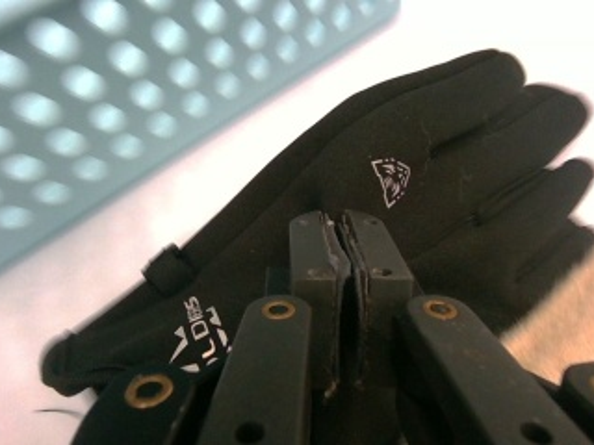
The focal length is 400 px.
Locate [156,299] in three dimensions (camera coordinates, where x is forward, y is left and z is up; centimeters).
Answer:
(11.7, 4.1, -2.2)

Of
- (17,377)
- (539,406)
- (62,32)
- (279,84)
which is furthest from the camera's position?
(279,84)

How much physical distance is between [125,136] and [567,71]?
0.620ft

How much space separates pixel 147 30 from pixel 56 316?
0.333 feet

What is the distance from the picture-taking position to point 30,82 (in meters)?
0.109

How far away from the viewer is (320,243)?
8.5 cm

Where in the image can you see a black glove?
[424, 158]

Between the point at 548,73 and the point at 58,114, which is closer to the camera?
the point at 58,114

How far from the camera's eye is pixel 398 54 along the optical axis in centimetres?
18.8

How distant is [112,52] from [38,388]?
0.109 m

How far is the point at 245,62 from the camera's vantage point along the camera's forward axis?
15.3 centimetres

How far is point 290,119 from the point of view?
174 millimetres

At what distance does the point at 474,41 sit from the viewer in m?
0.190

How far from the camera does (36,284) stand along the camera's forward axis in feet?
0.485

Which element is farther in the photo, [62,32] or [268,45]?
[268,45]

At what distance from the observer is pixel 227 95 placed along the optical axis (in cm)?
15.9

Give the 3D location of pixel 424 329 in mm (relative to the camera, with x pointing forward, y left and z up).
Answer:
(63, -20, -17)

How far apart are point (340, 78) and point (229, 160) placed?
6.4 centimetres
